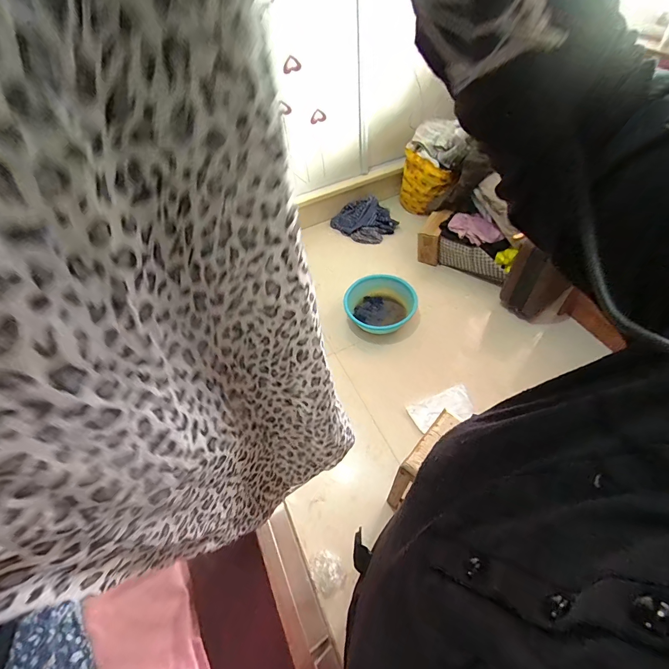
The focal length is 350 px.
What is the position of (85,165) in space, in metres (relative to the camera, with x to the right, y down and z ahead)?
(-0.102, -0.069, 0.143)

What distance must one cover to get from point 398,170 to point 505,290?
114.6cm

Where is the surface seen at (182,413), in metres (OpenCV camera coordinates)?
(-0.113, 0.059, 0.259)

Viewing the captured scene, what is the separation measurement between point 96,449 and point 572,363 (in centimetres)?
174.9

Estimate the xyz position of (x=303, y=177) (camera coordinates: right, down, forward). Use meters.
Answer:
(-0.196, -0.986, 2.189)

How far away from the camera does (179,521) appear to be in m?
0.306

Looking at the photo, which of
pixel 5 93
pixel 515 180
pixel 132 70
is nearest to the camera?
pixel 5 93

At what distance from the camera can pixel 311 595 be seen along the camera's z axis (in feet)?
3.482

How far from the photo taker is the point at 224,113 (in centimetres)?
18.0

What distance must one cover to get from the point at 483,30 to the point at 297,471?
0.555 m

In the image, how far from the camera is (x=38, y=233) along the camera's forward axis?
14.2 centimetres

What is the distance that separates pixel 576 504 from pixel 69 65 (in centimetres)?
27.8

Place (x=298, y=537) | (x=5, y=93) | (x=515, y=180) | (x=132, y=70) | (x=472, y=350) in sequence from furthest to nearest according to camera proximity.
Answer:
(x=472, y=350), (x=298, y=537), (x=515, y=180), (x=132, y=70), (x=5, y=93)

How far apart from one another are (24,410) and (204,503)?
0.738ft

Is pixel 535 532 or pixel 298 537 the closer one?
pixel 535 532

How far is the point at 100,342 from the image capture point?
184mm

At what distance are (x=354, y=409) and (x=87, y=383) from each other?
1294 mm

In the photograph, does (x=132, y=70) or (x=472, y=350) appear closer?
(x=132, y=70)

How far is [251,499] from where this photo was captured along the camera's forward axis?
0.479 m

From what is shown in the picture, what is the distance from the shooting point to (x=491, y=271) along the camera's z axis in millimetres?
1885

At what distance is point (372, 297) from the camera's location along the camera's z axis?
188.6cm

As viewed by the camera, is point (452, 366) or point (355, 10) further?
point (452, 366)

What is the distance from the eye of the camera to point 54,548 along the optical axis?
0.641ft
